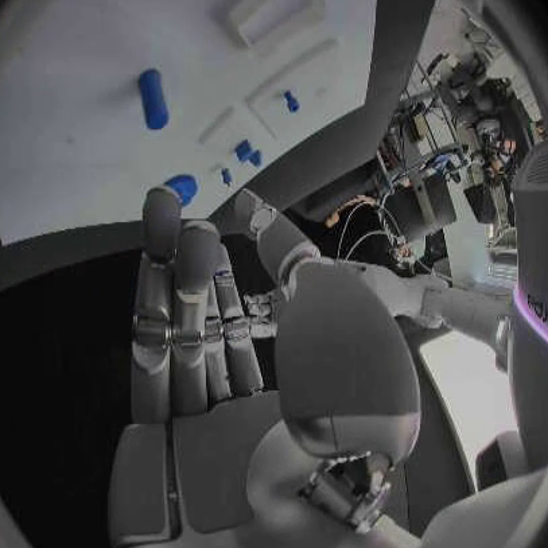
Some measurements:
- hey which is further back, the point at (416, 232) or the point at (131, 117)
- Comparing how far the point at (416, 232) and the point at (131, 117) are from the camera, the farther is the point at (416, 232).
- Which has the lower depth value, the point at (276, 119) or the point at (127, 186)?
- In the depth comparison of the point at (276, 119) and the point at (127, 186), the closer one is the point at (127, 186).
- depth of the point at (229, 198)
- The estimated depth of the point at (229, 198) from the camera is 42.5cm.
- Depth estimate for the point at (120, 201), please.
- In camera coordinates, the point at (120, 201) has a depth of 18.4cm.
